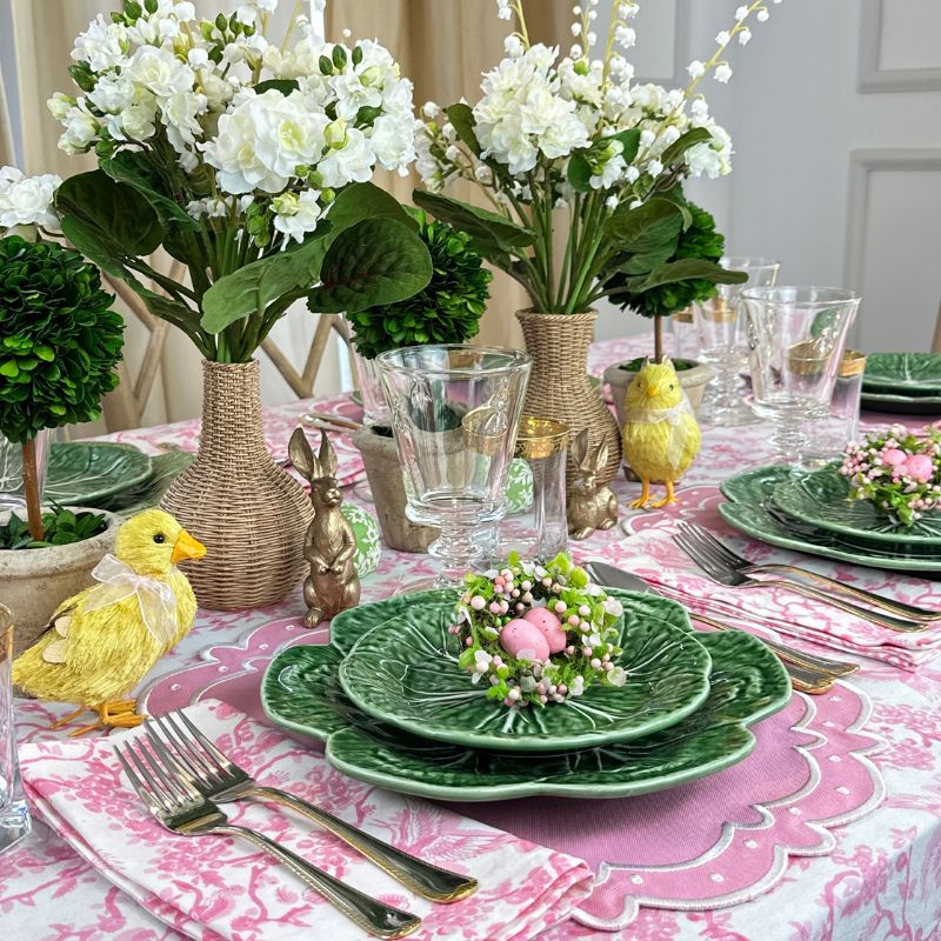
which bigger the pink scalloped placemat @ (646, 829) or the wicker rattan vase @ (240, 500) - The pink scalloped placemat
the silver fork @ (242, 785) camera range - 834mm
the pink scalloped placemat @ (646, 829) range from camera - 804mm
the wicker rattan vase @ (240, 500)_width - 90mm
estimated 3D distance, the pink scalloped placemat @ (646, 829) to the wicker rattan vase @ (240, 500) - 395mm
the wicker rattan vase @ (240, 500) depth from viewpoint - 1092mm
